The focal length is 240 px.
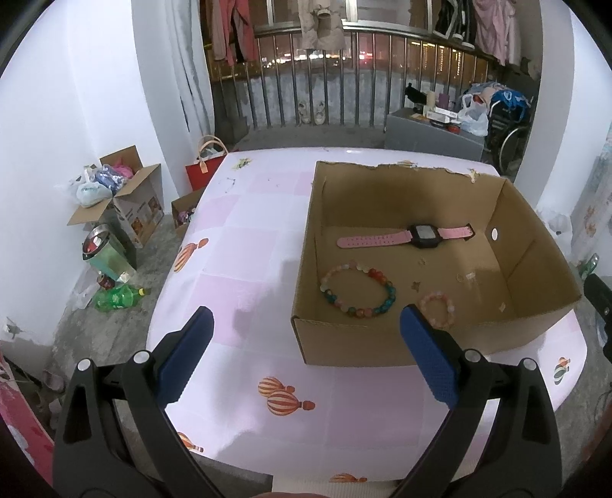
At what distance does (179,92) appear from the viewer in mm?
951

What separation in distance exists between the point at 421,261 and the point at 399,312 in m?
0.092

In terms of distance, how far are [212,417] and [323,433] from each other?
0.116 m

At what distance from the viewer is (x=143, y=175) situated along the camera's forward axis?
92.7 cm

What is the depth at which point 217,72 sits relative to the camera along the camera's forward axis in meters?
1.739

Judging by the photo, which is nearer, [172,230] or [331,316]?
[331,316]

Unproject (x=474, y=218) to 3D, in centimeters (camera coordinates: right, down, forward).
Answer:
(27.3, -4.3, 31.5)

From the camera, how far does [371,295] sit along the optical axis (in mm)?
279

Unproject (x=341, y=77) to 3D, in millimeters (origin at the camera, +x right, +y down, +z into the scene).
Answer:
(314, -1554, 1780)

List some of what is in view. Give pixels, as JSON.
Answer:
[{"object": "box", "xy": [536, 245]}]

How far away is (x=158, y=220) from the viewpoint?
3.937 ft

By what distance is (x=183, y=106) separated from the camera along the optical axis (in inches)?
40.24

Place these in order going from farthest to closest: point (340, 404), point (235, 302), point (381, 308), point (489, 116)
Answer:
point (489, 116) > point (235, 302) > point (381, 308) > point (340, 404)

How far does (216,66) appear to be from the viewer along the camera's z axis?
169.1 cm

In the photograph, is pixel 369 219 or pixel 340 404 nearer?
pixel 340 404

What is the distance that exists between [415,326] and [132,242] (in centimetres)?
137.3

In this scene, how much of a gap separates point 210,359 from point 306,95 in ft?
7.606

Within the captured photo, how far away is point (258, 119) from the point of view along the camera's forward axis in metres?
2.154
